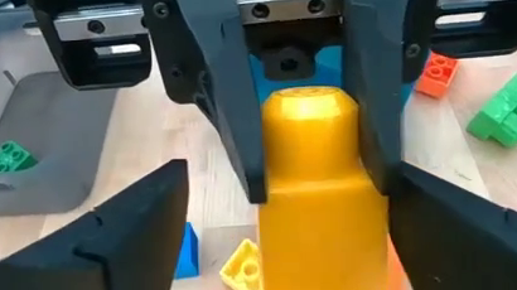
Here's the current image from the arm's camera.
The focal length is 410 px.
Prompt: If the green studded plastic block at (x=507, y=116) were knocked straight sideways toward the closer of the photo's left and right edges, which edge would it head for, right or left?
Response: right

Prompt: If a horizontal line swept up the image from its bottom edge, which would it touch first, the small yellow plastic block at (x=241, y=271) or the green studded plastic block at (x=507, y=116)?
Response: the small yellow plastic block

Prompt: Should an alarm that triggers when the green studded plastic block at (x=507, y=116) is left of the gripper in the camera view stay silent?
Response: yes

